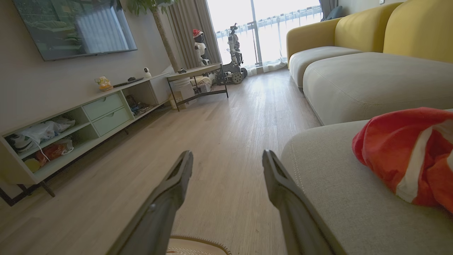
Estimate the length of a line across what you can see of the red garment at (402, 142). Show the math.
Physical size ≈ 11.7 cm
Endpoints: (402, 110), (402, 198)
Apparent size = 198 − 110 = 88 px
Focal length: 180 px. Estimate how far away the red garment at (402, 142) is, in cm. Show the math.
Depth = focal length × physical size ÷ apparent size = 180 × 11.7 ÷ 88 = 23.9 cm
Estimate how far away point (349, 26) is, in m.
1.857
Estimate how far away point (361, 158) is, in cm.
29.7
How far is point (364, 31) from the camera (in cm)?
153.2
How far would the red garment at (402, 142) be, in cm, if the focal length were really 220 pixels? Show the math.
Depth = focal length × physical size ÷ apparent size = 220 × 11.7 ÷ 88 = 29.2 cm
